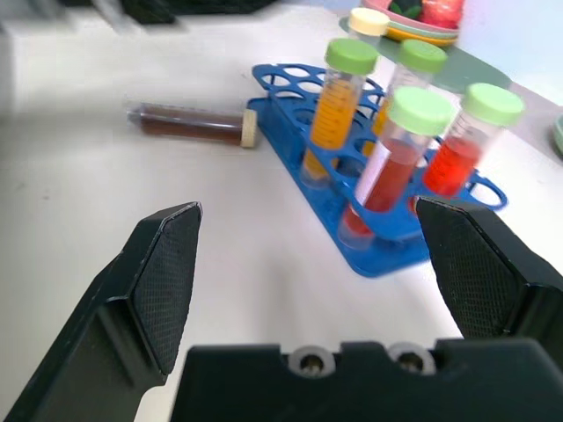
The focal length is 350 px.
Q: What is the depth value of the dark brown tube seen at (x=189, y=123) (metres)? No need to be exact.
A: 0.30 metres.
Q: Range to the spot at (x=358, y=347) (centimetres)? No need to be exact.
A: 5 centimetres.
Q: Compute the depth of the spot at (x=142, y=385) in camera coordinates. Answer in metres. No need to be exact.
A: 0.07 metres.
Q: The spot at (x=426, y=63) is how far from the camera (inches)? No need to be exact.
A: 10 inches.
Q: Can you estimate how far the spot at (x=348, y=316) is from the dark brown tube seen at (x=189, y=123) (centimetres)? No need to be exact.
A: 20 centimetres.
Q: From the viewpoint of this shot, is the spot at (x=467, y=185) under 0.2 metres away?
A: No.
